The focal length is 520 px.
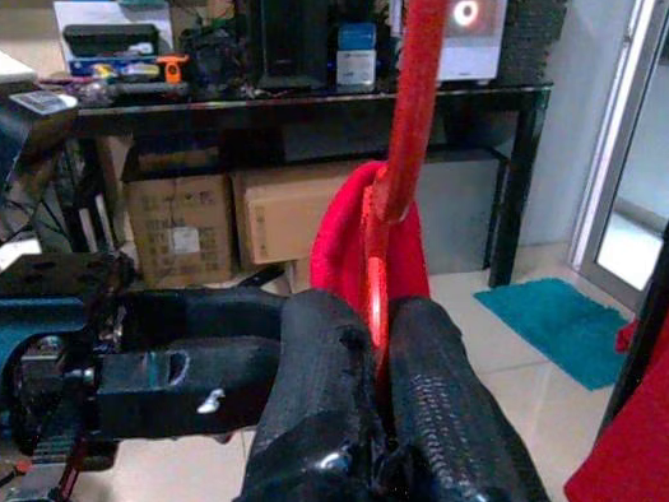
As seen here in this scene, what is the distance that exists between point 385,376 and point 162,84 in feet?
3.854

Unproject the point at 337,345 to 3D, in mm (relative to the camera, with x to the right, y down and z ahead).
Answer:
(0, 13, 71)

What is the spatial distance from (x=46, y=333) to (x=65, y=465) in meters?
0.034

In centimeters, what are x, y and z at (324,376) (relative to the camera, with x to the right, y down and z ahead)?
(-0.1, 1.6, 6.6)

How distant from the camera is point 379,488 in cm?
6.0

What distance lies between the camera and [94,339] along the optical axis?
14.3 cm

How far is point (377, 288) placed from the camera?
89 millimetres

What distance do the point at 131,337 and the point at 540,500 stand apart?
141mm

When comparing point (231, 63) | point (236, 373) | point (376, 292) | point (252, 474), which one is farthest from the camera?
point (231, 63)

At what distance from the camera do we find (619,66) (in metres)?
1.315

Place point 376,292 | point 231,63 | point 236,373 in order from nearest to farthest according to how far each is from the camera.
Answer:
1. point 376,292
2. point 236,373
3. point 231,63

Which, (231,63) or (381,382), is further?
(231,63)

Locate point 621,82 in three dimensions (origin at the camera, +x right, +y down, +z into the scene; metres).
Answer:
(0.718, -0.423, 1.319)

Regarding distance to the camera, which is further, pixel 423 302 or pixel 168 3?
pixel 168 3

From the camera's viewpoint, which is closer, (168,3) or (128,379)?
(128,379)

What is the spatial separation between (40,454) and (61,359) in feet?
0.078

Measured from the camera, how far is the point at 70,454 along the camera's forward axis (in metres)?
0.128

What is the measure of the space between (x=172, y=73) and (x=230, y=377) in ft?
3.817

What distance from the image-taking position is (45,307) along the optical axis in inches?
5.31

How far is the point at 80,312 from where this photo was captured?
0.136 meters

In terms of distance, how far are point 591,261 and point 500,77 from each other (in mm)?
600

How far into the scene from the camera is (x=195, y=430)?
5.58 inches

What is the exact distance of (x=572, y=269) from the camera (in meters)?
1.521
